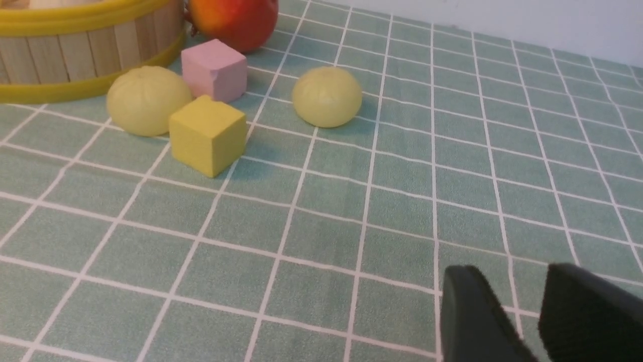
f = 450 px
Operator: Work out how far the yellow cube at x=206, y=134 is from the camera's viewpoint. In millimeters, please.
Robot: 286 mm, roughly.
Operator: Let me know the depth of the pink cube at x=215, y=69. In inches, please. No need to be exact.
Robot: 13 in.
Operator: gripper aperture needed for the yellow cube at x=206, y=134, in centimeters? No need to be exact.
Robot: Best guess: 6 cm.
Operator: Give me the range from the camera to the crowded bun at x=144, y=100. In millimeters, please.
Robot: Somewhere near 311 mm.
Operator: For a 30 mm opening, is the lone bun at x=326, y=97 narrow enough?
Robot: no
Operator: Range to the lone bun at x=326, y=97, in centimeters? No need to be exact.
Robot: Roughly 34 cm.
